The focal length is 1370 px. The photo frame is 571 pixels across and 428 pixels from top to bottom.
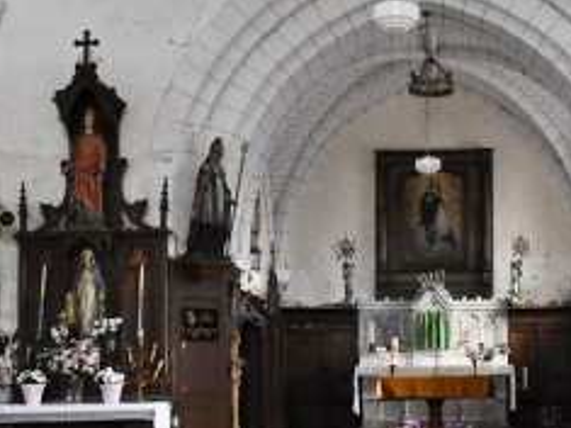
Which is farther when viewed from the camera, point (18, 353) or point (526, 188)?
point (526, 188)

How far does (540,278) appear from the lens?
22.7 m

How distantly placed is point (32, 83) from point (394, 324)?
8.61 metres

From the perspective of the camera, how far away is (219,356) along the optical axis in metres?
15.3

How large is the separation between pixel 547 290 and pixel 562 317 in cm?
86

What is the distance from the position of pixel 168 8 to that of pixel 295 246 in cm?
822

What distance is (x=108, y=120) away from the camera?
15.3m

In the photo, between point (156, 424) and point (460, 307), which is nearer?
point (156, 424)

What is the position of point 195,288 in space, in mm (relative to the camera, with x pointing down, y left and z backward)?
(823, 991, -15274)

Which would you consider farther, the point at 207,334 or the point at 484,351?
the point at 484,351

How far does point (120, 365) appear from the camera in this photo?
1480 cm

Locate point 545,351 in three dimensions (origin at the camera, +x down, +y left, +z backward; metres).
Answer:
(2.20, -4.17, -21.78)

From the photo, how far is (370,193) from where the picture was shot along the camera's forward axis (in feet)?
76.8

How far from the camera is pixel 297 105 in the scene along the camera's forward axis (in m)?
19.0

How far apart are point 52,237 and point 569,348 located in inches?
388

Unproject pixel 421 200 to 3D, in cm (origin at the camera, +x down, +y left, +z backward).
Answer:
(-23, -231, -2318)

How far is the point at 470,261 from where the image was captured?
2294cm

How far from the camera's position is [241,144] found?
54.8 feet

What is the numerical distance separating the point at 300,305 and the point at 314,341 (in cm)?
73

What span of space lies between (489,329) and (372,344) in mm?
1901

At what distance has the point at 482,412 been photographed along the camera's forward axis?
21.4 meters
